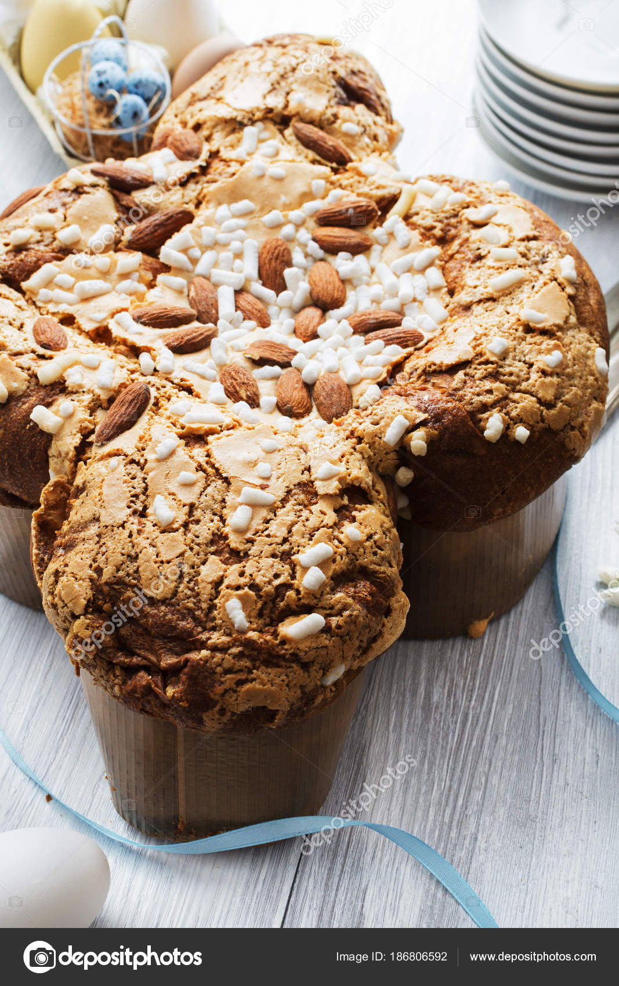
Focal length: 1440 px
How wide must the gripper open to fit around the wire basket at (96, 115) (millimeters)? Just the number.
64
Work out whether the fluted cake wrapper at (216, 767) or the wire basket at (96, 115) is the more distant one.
wire basket
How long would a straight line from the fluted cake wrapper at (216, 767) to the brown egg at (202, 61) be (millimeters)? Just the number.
395
